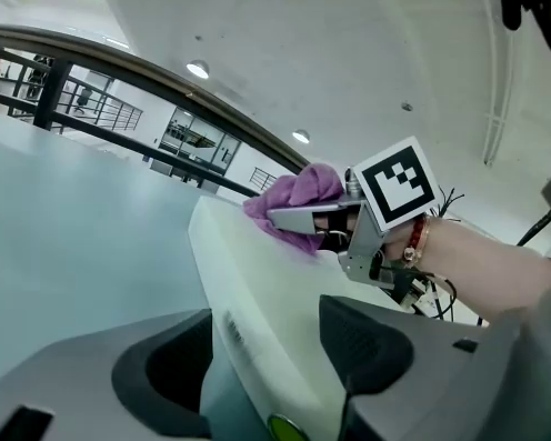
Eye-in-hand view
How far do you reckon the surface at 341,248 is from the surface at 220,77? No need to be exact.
577 cm
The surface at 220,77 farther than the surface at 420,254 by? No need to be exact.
367 cm
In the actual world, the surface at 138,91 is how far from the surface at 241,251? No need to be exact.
697 cm
